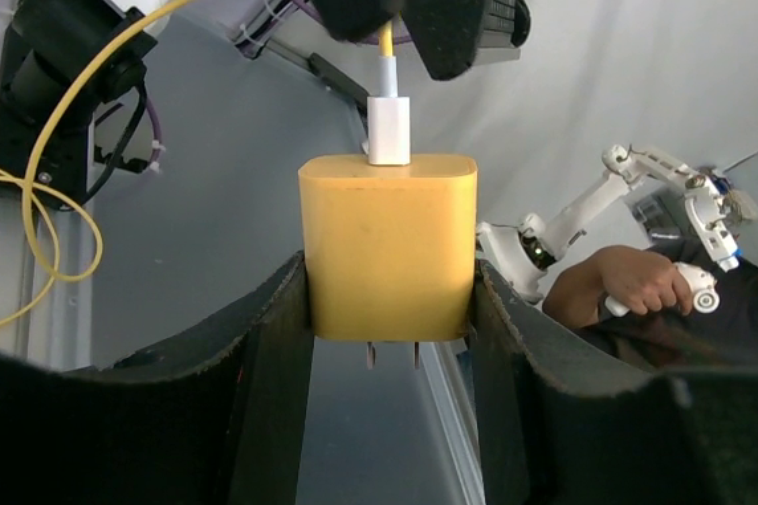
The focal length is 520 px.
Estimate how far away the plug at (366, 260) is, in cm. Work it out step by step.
Actual size ≈ 4.0 cm
Edge pixels: (304, 262), (473, 257)
Apparent size = √((473 - 304)² + (262 - 257)²) = 169 px
Distance = focal length · actual size / apparent size = 520 · 4.0 / 169 = 12.3 cm
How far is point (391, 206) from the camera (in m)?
0.12
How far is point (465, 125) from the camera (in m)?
1.34
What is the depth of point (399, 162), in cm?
12.4
